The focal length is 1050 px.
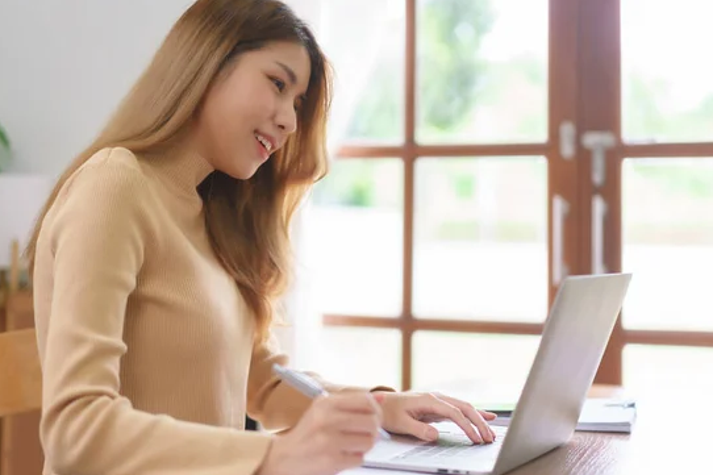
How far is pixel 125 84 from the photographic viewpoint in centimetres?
321

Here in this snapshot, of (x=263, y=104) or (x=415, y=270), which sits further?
(x=415, y=270)

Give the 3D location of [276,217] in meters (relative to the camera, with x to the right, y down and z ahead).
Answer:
(-0.13, -0.03, 1.70)

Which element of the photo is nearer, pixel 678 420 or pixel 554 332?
pixel 554 332

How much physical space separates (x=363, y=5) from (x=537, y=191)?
0.71 meters

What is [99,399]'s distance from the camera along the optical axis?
1050 mm

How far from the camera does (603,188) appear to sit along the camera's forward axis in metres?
2.82

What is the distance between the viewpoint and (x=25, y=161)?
11.0 ft

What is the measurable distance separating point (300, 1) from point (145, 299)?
179 centimetres

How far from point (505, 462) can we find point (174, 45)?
710mm

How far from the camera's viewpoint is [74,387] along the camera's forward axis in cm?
106

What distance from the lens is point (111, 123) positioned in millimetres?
1425

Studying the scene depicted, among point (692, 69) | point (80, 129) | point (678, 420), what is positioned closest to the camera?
point (678, 420)

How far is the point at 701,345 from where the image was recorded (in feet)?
8.96

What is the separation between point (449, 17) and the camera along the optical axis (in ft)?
9.83

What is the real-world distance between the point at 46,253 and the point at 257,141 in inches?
14.4

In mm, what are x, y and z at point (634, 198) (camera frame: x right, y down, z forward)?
(749, -106, 2815)

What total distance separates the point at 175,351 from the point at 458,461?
14.5 inches

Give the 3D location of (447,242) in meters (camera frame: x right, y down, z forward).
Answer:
(0.26, 0.02, 3.02)

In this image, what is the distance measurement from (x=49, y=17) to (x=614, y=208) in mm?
1849

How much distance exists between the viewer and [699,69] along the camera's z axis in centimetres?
277

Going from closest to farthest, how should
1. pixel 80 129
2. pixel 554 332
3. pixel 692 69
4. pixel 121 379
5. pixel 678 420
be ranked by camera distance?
pixel 554 332 → pixel 121 379 → pixel 678 420 → pixel 692 69 → pixel 80 129

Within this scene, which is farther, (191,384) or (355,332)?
(355,332)
